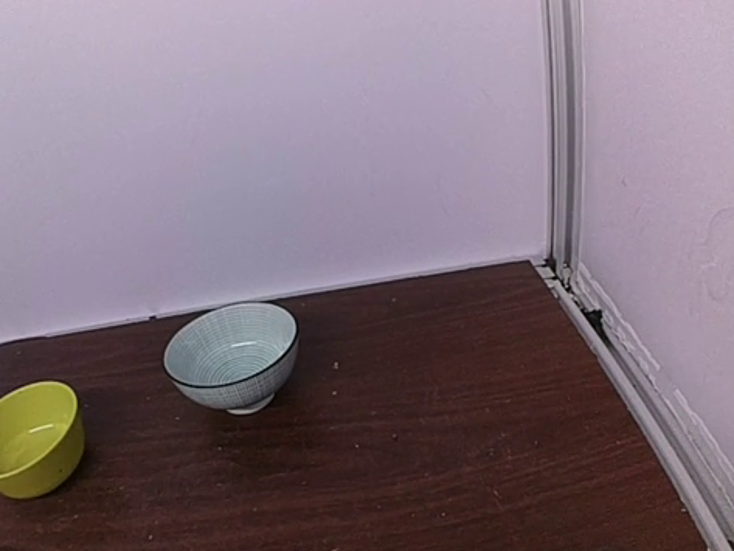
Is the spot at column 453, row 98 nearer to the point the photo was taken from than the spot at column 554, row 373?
no

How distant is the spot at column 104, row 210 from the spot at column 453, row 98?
approximately 388 mm

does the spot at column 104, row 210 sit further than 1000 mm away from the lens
no

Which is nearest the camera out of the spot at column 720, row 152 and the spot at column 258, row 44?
the spot at column 720, row 152

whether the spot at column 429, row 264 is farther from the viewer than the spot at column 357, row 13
yes

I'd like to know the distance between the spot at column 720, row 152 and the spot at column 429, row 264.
approximately 347 mm

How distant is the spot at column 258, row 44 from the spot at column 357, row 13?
approximately 98 mm

